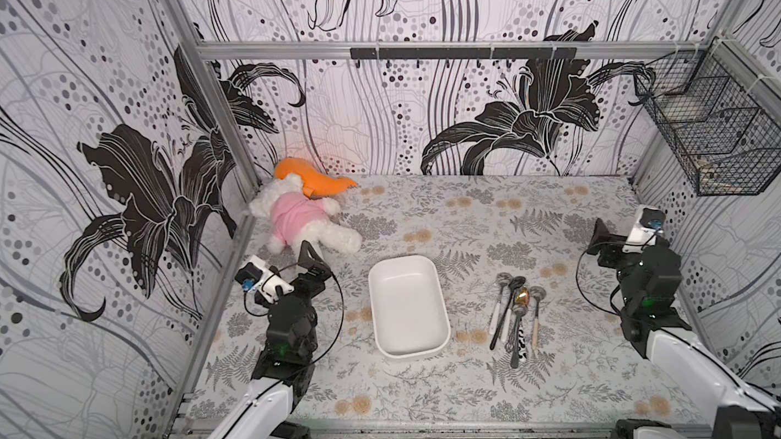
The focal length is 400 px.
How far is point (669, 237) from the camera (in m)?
1.124
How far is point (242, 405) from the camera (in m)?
0.546
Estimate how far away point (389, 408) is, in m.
0.825
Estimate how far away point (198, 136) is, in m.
0.983
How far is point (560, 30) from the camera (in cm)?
92.8
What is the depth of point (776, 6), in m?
0.787
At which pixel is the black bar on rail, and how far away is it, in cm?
(373, 53), 92.7 cm
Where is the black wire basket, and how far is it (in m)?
(723, 124), 0.900 m
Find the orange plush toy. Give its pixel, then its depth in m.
(314, 182), 1.174 m
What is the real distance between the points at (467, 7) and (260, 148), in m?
0.702
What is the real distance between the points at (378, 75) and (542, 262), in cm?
63.7
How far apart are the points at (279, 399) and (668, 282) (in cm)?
60.5
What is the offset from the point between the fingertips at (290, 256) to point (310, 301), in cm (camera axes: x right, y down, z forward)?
5.6, 7.8, -5.7
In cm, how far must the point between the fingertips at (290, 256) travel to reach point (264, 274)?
12.2
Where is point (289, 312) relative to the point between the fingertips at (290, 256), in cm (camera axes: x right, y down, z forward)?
6.1, 6.8, -18.8
